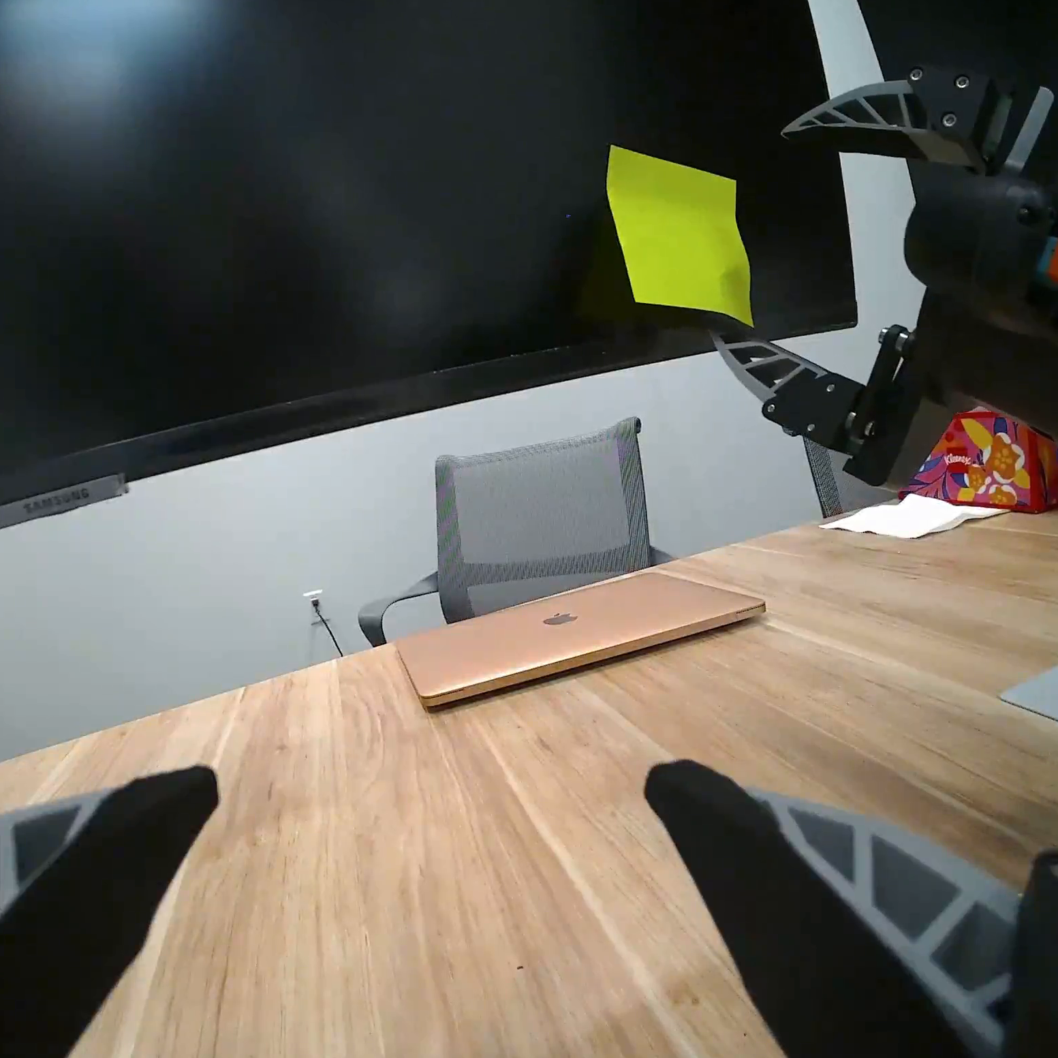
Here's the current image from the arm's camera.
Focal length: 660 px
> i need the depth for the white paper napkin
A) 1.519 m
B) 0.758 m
B) 0.758 m
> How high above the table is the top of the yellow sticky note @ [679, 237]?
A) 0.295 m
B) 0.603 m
A) 0.295 m
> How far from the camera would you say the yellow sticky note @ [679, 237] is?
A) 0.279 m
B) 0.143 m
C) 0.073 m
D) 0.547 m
A) 0.279 m
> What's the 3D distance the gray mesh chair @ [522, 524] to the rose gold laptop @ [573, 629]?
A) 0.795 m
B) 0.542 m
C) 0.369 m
A) 0.795 m
